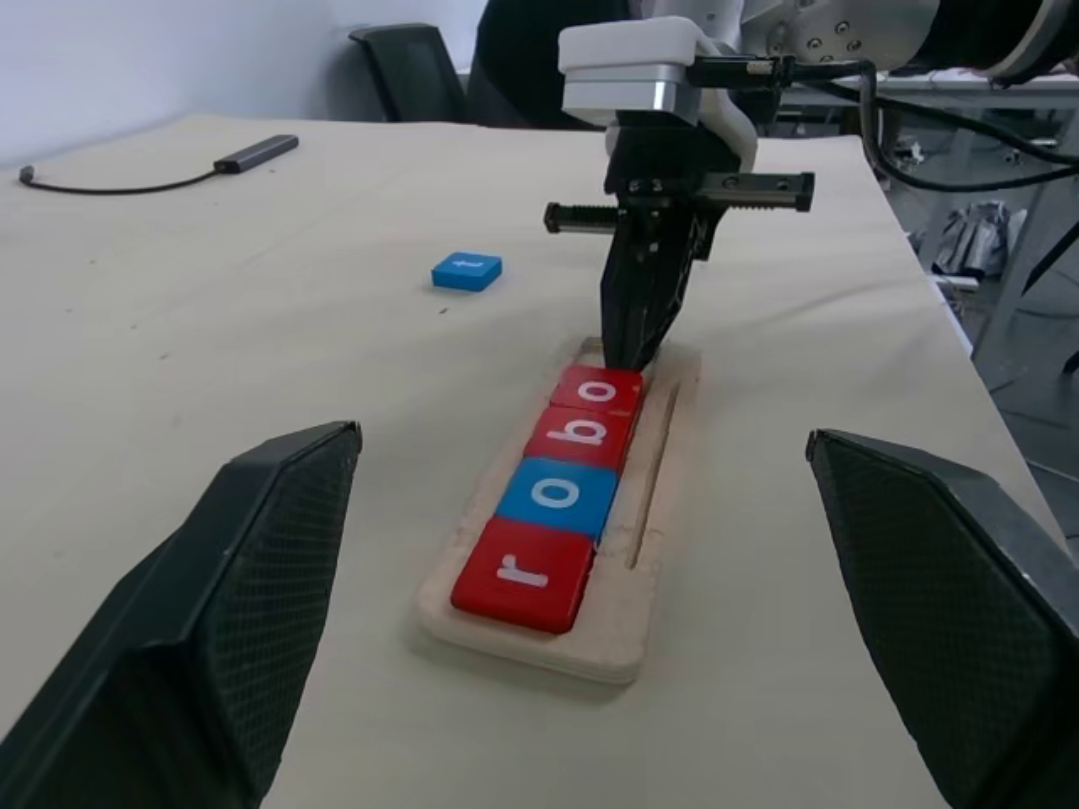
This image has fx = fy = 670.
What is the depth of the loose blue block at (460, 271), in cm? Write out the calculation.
True span ~ 3.7 cm
Opposite edges: (434, 269), (499, 274)
Apparent span = sqrt((499 - 434)**2 + (274 - 269)**2) = 65 px
Depth = focal length * true span / apparent span = 670 * 3.7 / 65 = 38.1 cm
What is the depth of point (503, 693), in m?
0.168
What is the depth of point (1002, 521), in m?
0.067
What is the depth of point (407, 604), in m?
0.193
